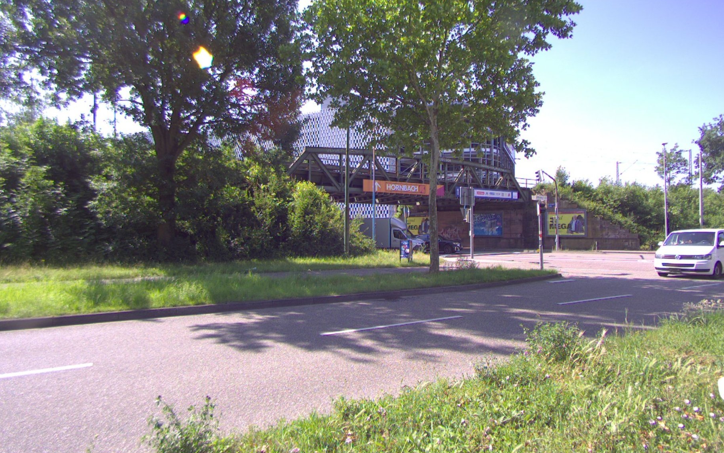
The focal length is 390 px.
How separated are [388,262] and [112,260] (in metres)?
12.4

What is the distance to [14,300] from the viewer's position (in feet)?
24.2

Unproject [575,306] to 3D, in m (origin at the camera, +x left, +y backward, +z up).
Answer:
(-4.48, -8.27, -1.61)

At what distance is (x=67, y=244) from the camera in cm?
1725

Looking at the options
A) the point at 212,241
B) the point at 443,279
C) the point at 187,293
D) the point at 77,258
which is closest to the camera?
the point at 187,293

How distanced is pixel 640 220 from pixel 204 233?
43.4m

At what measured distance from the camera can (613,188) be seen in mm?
43102

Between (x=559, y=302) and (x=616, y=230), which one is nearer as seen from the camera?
(x=559, y=302)

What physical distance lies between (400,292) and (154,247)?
13.8 meters

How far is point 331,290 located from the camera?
32.5 feet

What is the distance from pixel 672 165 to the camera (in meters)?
48.1

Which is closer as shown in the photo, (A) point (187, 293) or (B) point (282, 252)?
(A) point (187, 293)

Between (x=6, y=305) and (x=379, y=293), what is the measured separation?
7698 millimetres

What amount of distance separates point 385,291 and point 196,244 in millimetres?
12391

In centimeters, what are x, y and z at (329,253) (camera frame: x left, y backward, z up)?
(182, -2168, -146)

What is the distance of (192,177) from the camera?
18.7 meters

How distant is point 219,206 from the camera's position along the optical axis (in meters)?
20.2

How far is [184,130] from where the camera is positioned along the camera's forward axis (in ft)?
65.1

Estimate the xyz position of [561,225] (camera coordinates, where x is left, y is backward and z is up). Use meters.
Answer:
(-21.37, -42.30, 0.11)

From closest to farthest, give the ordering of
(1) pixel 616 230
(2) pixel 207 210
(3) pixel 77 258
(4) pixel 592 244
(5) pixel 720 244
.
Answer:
(5) pixel 720 244, (3) pixel 77 258, (2) pixel 207 210, (4) pixel 592 244, (1) pixel 616 230

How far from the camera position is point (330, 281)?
12.7 m

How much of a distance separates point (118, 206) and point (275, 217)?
8112 millimetres

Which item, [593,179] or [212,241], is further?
[593,179]
